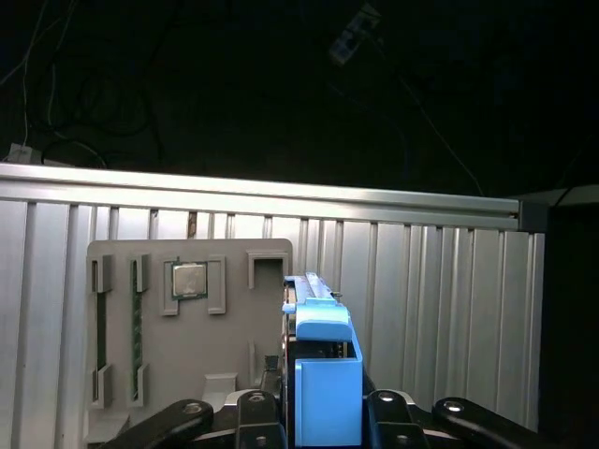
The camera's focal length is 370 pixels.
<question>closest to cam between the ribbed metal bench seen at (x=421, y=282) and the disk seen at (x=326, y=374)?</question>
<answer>the disk</answer>
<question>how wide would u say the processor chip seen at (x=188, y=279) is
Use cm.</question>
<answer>approximately 3.3 centimeters</answer>
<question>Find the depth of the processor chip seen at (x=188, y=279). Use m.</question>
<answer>approximately 0.371 meters</answer>
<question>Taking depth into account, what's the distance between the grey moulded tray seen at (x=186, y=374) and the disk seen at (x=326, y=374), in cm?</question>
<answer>approximately 31.3 centimeters</answer>
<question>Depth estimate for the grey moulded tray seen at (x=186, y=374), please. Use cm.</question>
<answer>approximately 37.8 centimeters</answer>
